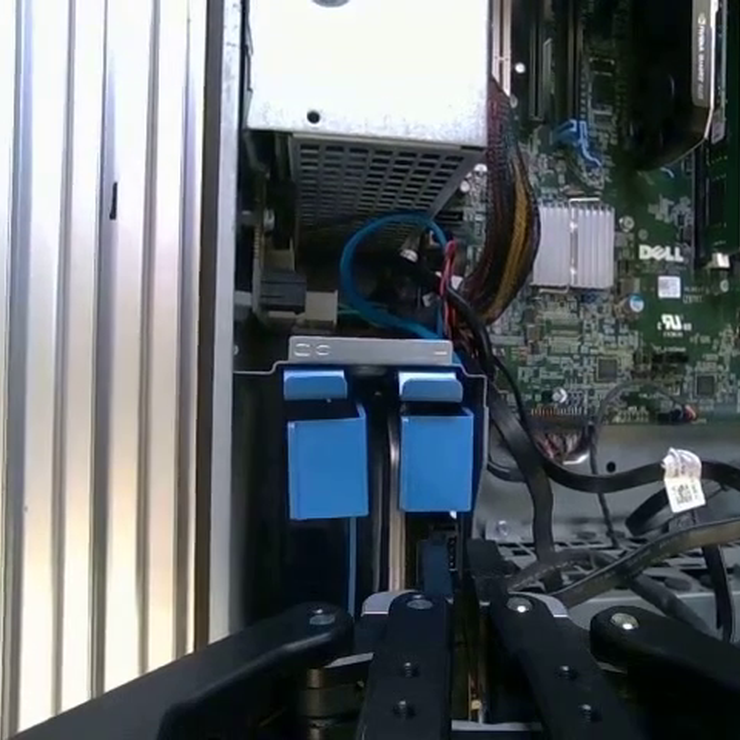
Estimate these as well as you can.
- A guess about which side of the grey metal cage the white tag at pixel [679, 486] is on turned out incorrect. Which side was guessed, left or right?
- Left
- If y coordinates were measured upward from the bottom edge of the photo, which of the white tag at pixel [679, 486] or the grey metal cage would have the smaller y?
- The white tag
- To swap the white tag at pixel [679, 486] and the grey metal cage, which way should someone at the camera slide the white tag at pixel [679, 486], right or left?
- Left
